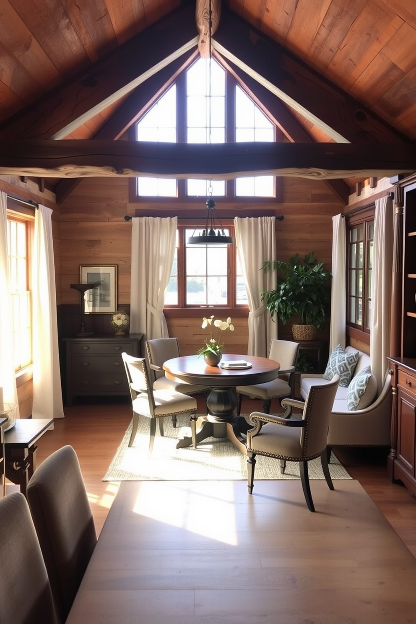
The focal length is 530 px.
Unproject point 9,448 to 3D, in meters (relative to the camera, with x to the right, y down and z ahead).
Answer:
(-1.08, 0.75, 2.91)

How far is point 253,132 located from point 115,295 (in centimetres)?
275

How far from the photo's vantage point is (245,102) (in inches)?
268

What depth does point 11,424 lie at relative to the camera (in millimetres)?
3164

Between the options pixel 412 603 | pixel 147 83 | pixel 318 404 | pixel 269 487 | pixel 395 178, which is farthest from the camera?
pixel 147 83

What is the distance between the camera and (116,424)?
5695 millimetres

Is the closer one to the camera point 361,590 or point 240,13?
point 361,590

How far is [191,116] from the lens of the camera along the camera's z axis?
269 inches

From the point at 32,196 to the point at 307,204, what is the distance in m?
3.34

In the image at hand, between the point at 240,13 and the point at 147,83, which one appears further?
the point at 147,83

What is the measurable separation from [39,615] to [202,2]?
4.67m

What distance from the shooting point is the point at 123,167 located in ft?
14.0

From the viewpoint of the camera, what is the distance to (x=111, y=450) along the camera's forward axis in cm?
483

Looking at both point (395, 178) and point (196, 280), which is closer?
point (395, 178)

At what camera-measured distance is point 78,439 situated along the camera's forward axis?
5.16 metres

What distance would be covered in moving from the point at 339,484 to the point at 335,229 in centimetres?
454

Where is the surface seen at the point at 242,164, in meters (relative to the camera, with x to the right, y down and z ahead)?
(0.28, -1.19, 4.31)

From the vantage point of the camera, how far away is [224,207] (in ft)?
22.5

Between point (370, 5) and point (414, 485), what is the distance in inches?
130

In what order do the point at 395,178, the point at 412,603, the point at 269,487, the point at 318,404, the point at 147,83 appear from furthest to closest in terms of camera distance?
the point at 147,83 → the point at 395,178 → the point at 318,404 → the point at 269,487 → the point at 412,603

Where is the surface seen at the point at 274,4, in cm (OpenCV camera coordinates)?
(55, -254, 442)

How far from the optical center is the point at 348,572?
5.00 feet

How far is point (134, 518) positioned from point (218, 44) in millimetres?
4419
